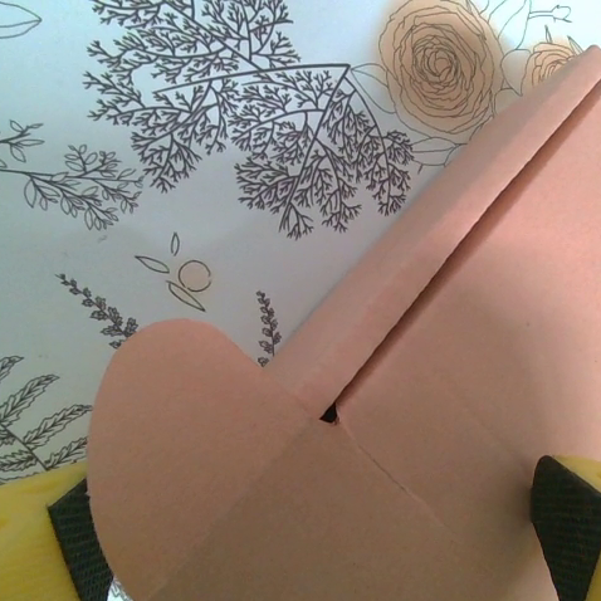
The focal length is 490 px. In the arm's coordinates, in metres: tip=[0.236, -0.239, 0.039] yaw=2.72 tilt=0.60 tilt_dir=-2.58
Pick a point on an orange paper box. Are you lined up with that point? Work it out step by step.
Orange paper box: pixel (527, 319)
Where the gripper would land if it went straight down: (326, 481)
Gap right in the image ≈ 0.038 m
Gap up in the image ≈ 0.030 m
Image right, in the arm's axes = (cos(yaw), sin(yaw)) = (cos(2.72), sin(2.72)) = (-0.912, 0.409)
Image up, in the arm's axes = (-sin(yaw), cos(yaw)) = (-0.409, -0.912)
Move = gap right * image right + gap up * image up = 0.038 * (-0.912, 0.409) + 0.030 * (-0.409, -0.912) = (-0.047, -0.012) m
Target = tip + move = (0.236, -0.239) + (-0.047, -0.012) = (0.189, -0.251) m
Distance to move = sqrt((-0.047)^2 + (-0.012)^2) = 0.049 m
Lined up (within 0.02 m)? 0.049 >= 0.02, so no
